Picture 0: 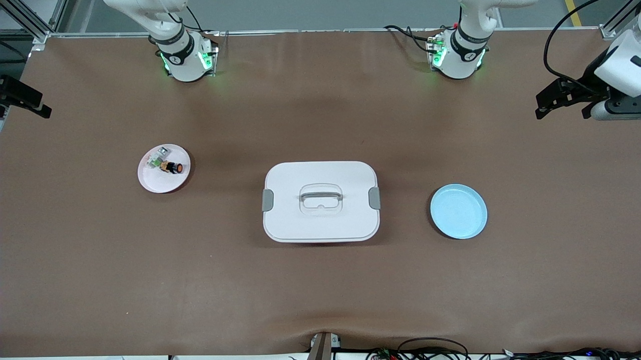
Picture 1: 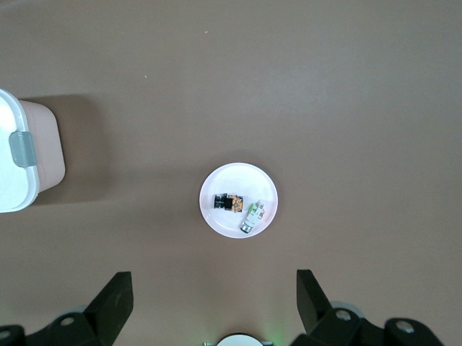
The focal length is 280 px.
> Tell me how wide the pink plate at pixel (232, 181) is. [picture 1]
18.8 centimetres.
